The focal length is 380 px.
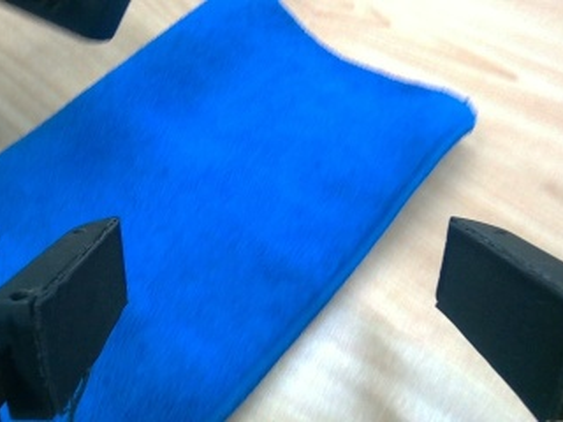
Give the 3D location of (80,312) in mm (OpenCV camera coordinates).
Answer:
(-39, 20, 70)

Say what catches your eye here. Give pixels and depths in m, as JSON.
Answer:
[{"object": "long hem", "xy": [247, 203], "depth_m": 0.159}]

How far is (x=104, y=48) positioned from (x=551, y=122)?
236 millimetres

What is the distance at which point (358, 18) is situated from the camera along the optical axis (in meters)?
0.23

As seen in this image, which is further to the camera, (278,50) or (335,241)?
(278,50)

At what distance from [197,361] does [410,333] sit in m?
0.08

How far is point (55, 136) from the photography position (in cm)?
16.8

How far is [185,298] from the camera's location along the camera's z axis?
141 mm

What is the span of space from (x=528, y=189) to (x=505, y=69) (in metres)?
0.07

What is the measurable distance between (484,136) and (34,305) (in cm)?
18.9

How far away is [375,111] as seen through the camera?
0.18 metres

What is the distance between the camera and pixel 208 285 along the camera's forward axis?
143 mm

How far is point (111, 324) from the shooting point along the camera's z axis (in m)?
0.09

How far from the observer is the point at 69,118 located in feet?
0.56

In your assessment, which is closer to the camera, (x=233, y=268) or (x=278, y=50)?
(x=233, y=268)

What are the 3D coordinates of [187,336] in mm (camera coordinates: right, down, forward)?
(-34, 45, 134)

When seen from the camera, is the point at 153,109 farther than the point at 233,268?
Yes

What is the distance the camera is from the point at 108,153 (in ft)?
0.55
